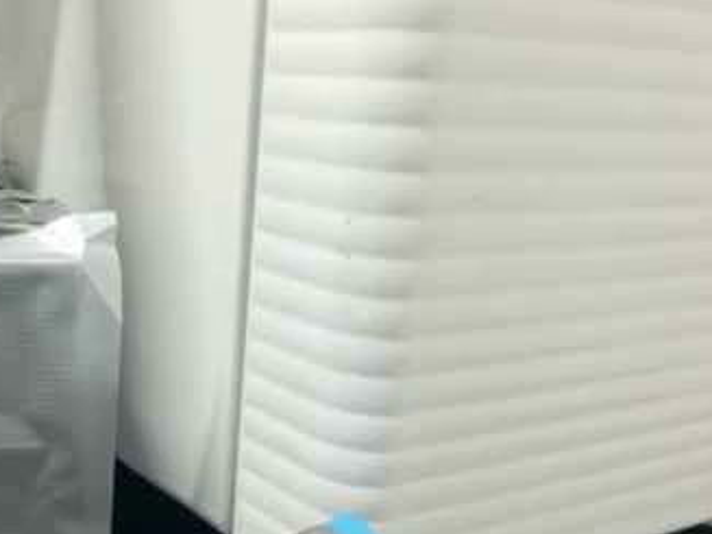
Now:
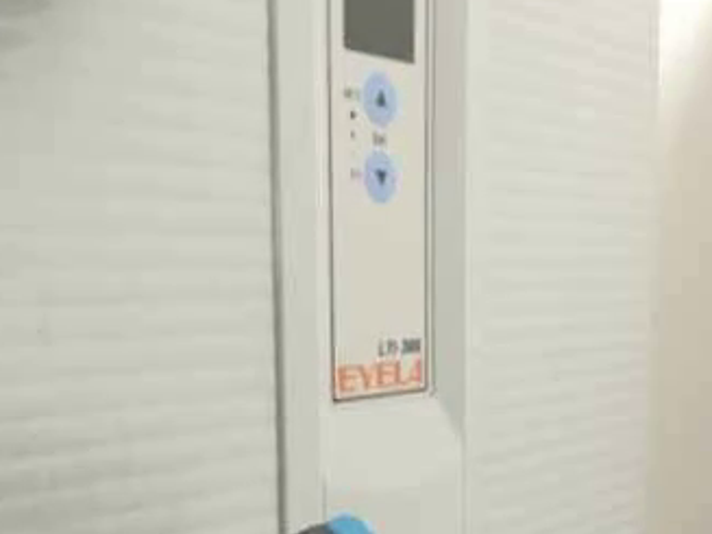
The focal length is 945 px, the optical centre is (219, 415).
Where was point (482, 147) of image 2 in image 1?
out of view
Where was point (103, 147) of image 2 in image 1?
out of view
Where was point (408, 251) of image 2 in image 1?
out of view
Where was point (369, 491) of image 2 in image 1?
out of view
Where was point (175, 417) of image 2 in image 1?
out of view
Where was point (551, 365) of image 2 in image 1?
out of view
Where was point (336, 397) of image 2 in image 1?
out of view
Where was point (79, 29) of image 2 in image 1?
out of view
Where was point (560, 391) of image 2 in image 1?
out of view
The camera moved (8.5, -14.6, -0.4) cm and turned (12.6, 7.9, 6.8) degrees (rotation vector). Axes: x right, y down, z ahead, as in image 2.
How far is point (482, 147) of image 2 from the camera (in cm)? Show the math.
Same point in image 1: out of view, so can't triangulate
Depth by eye ≈ 21.8 cm
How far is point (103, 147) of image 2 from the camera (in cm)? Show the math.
Same point in image 1: out of view, so can't triangulate
Depth by eye ≈ 16.0 cm
